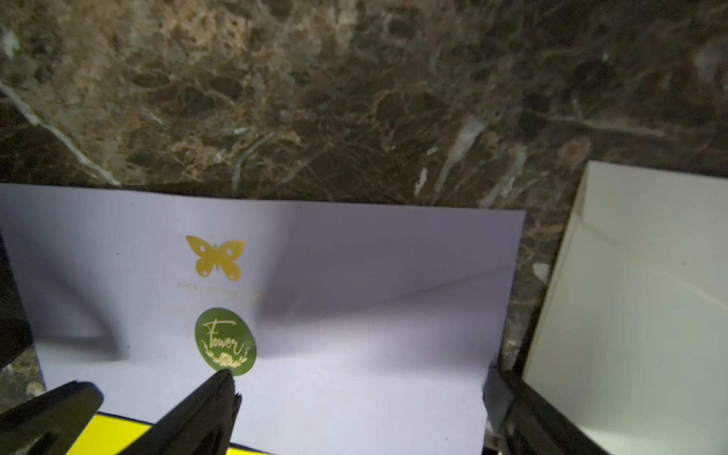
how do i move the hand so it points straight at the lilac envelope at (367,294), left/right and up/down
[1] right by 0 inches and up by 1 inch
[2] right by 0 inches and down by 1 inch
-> 1
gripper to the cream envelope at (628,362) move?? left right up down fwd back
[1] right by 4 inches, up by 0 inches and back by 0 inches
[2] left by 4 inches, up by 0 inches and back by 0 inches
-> 1
